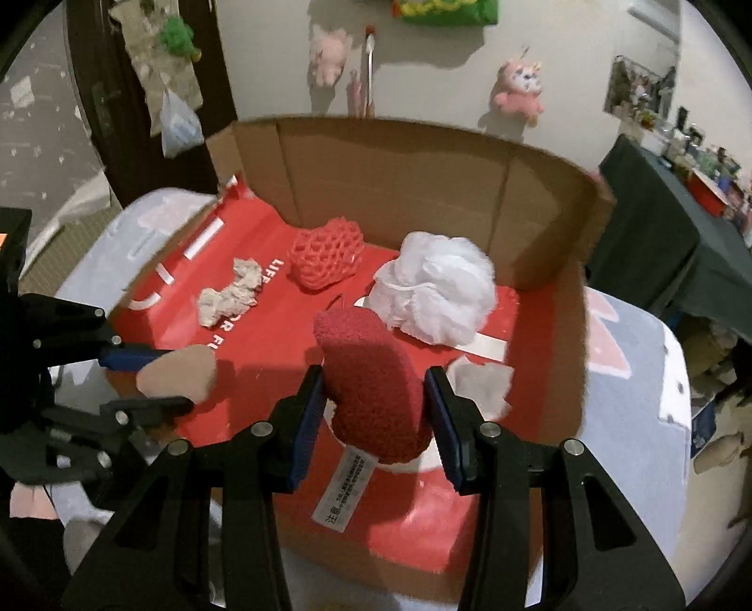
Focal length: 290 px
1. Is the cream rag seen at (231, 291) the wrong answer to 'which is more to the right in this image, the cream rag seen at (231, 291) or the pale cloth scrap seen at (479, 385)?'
Yes.
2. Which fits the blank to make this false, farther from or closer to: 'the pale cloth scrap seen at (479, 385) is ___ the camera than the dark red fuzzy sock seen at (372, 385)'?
Closer to.
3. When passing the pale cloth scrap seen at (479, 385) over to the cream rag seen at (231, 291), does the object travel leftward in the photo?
Yes.
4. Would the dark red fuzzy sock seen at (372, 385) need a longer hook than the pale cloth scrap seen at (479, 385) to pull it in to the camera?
No.
